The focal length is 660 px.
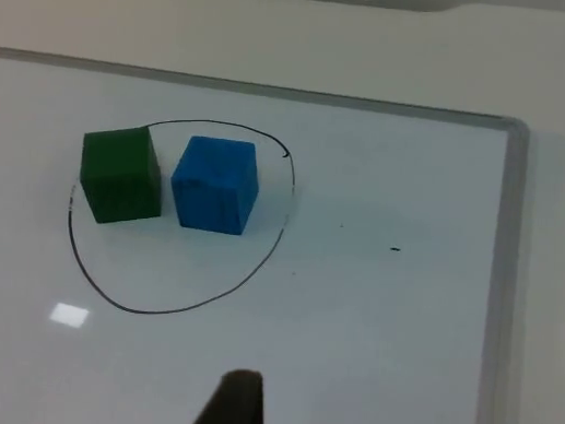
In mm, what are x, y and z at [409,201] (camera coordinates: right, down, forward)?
(99, -8, 519)

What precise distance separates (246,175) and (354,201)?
93 millimetres

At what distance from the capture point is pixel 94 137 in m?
0.505

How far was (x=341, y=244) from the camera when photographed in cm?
49.1

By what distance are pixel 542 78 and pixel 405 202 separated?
21.6cm

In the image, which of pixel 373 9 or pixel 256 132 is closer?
pixel 256 132

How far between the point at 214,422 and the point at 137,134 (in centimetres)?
43.4

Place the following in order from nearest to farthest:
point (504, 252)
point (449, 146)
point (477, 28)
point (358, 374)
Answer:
point (358, 374) → point (504, 252) → point (449, 146) → point (477, 28)

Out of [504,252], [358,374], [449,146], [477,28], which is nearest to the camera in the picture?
[358,374]

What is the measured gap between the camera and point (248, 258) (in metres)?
0.485

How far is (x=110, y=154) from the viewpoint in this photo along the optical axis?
0.491m

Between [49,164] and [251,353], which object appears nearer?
[251,353]

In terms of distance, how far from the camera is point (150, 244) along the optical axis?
19.66 inches

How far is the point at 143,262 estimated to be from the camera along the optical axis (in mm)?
487

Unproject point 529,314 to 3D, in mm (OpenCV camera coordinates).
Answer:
(166, 69, 445)

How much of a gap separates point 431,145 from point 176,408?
30.3 cm

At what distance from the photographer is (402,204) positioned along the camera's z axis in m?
0.517

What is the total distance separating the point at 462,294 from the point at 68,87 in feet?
1.345

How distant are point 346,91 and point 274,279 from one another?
23.2cm

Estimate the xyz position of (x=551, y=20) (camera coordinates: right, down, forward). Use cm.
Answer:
(27.6, -19.7, 69.5)

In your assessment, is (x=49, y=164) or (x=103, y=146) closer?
(x=103, y=146)

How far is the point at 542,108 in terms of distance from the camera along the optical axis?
0.597 meters

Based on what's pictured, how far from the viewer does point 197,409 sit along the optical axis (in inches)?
15.92
